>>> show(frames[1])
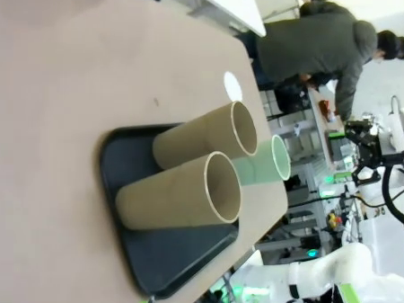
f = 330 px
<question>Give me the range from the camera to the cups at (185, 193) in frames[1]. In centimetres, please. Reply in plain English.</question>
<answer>34.6 centimeters from the camera.</answer>
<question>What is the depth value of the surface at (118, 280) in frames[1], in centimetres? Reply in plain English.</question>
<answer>I'd estimate 38.8 centimeters.</answer>
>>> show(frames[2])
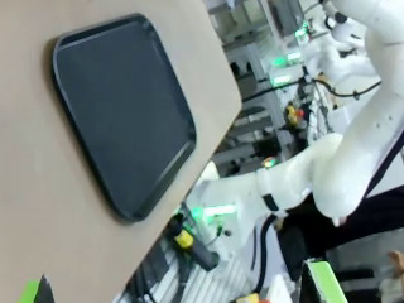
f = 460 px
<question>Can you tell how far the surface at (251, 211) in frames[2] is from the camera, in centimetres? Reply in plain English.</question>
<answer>Roughly 107.0 centimeters.</answer>
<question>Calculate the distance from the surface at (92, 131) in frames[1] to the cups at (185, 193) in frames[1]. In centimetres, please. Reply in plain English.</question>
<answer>Estimated: 16.8 centimeters.</answer>
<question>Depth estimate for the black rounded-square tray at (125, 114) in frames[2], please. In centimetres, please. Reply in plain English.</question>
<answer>Roughly 62.8 centimeters from the viewpoint.</answer>
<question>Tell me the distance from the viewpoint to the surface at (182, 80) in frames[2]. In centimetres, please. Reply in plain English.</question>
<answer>Close to 83.7 centimeters.</answer>
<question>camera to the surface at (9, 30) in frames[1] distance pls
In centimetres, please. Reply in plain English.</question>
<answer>The camera is 34.2 centimeters from the surface at (9, 30) in frames[1].</answer>
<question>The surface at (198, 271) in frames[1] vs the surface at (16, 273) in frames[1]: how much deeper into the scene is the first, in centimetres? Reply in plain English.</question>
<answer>22.6 centimeters, approximately.</answer>
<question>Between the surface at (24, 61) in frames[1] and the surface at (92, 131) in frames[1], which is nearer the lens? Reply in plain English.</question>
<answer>The surface at (24, 61) in frames[1] is nearer.</answer>
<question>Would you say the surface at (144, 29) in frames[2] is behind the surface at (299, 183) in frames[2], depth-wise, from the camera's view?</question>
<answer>Nope.</answer>
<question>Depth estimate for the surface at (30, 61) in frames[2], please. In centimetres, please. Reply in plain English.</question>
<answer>I'd say 52.2 centimeters.</answer>
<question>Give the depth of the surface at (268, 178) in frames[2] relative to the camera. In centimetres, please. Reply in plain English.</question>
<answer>104.5 centimeters, roughly.</answer>
